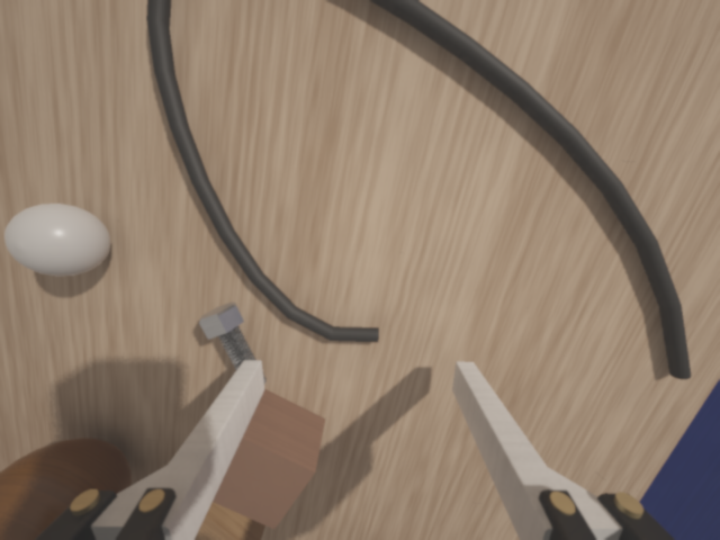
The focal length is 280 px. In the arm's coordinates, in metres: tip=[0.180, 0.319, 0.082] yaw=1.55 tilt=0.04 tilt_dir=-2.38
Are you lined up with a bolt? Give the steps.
Bolt: pixel (228, 332)
Spot straight below the gripper: (359, 354)
Error right in the picture ≈ -0.057 m
Error up in the picture ≈ 0.017 m
Picture right, in the arm's axes = (cos(yaw), sin(yaw)) = (cos(1.55), sin(1.55)) = (0.021, 1.000)
Picture up, in the arm's axes = (-sin(yaw), cos(yaw)) = (-1.000, 0.021)
Move = error right * picture right + error up * picture up = -0.057 * (0.021, 1.000) + 0.017 * (-1.000, 0.021) = (-0.018, -0.057) m
New position = tip + move = (0.180, 0.319) + (-0.018, -0.057) = (0.162, 0.262) m
Length of the move = sqrt((-0.018)^2 + (-0.057)^2) = 0.060 m
Lined up (within 0.02 m)? 0.060 >= 0.02, so no
